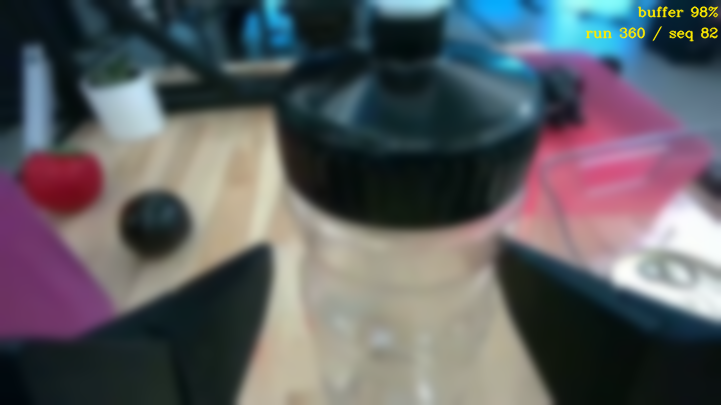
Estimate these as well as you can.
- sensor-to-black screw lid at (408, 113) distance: 3.1 in
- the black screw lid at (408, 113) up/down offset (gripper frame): Up: 1.8 in
